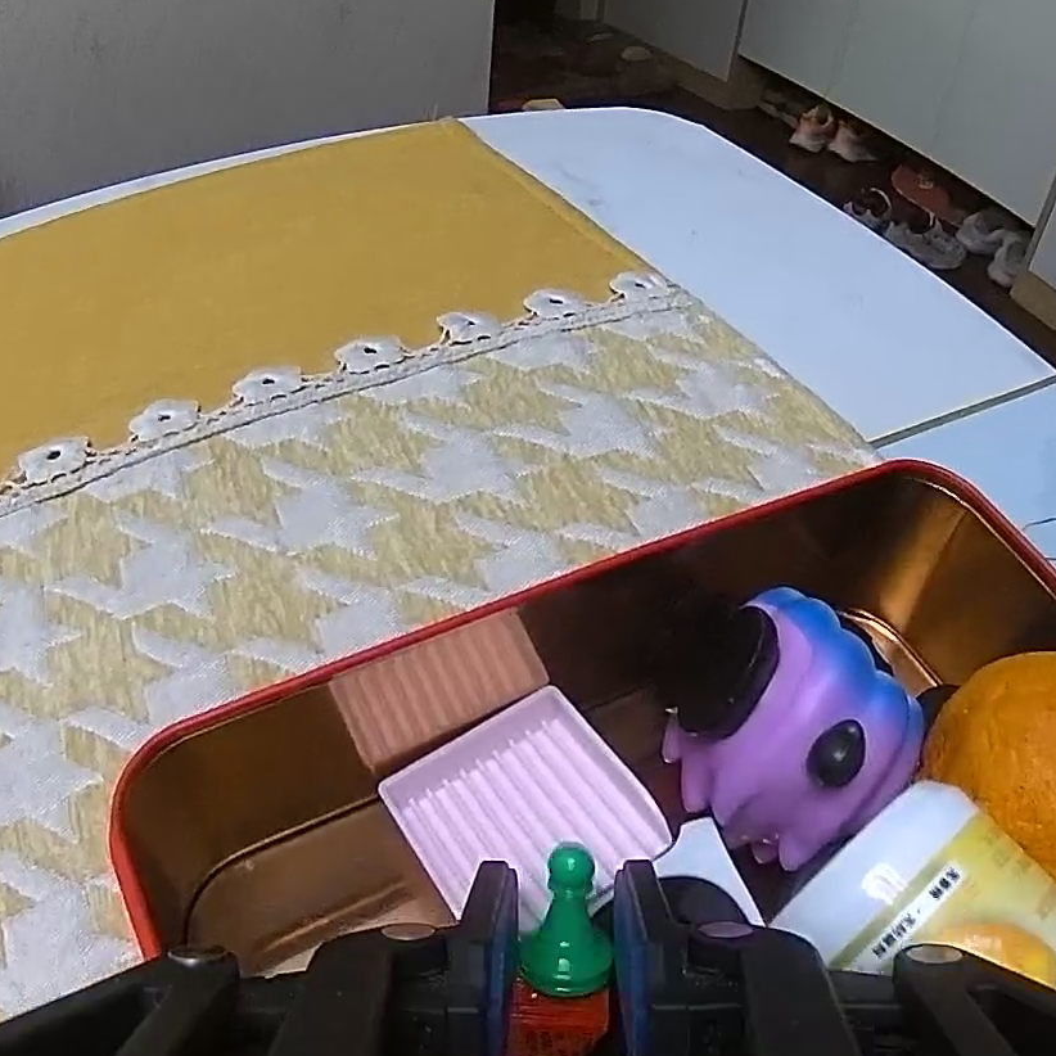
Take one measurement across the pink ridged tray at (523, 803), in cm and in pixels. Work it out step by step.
Actual span ≈ 4.3 cm
Edge pixels: (425, 874), (619, 760)
Apparent span = √((619 - 425)² + (874 - 760)²) = 225 px
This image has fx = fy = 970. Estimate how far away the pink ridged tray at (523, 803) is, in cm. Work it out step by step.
Depth = focal length · actual span / apparent span = 970 · 4.3 / 225 = 18.5 cm
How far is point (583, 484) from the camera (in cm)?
27.3
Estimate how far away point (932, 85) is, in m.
1.746
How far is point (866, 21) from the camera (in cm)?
179.0
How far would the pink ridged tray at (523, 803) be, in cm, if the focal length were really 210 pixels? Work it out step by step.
Depth = focal length · actual span / apparent span = 210 · 4.3 / 225 = 4.0 cm
